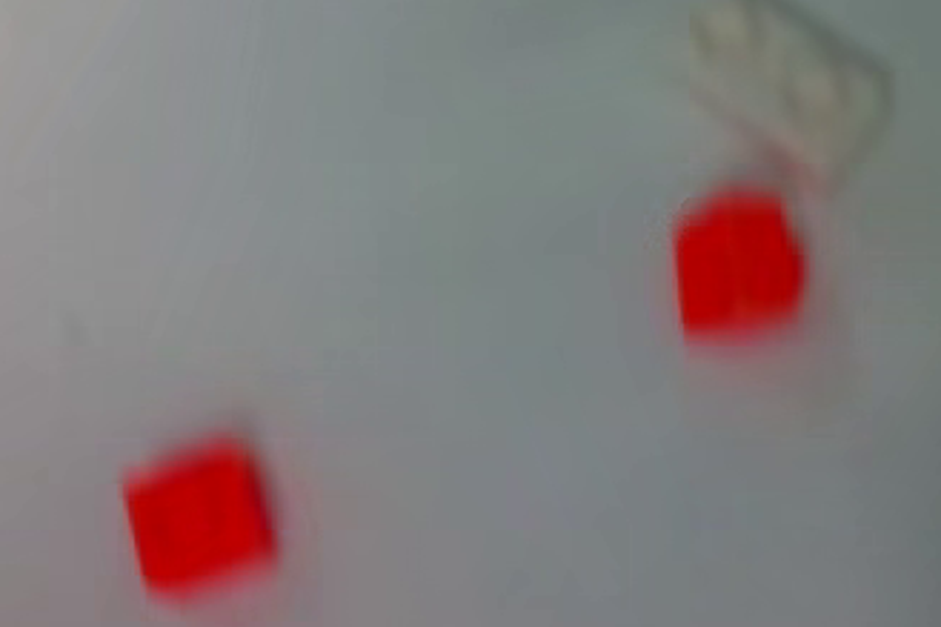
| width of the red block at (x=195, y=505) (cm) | 1.9 |
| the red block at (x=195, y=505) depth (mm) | 247 |
